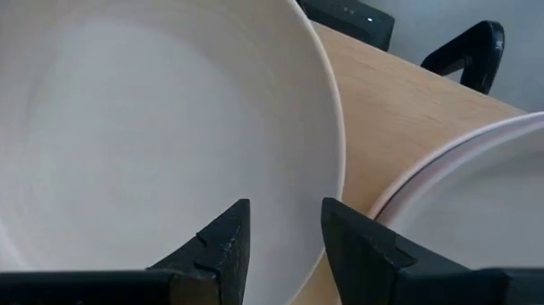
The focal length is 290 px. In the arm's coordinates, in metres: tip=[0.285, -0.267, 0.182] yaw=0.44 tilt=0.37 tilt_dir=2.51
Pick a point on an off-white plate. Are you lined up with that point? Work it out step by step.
Off-white plate: pixel (157, 111)
Going straight down, the gripper lands at: (296, 198)
Error right in the picture: about -0.075 m
Error up in the picture: about 0.043 m
Picture right, in the arm's axes = (cos(yaw), sin(yaw)) = (cos(0.44), sin(0.44)) = (0.905, 0.426)
Picture up, in the arm's axes = (-sin(yaw), cos(yaw)) = (-0.426, 0.905)
Move = error right * picture right + error up * picture up = -0.075 * (0.905, 0.426) + 0.043 * (-0.426, 0.905) = (-0.086, 0.007) m
Goal = tip + move = (0.285, -0.267) + (-0.086, 0.007) = (0.199, -0.260) m
Distance to move = sqrt((-0.086)^2 + 0.007^2) = 0.086 m
Lined up (within 0.02 m)? 0.086 >= 0.02, so no
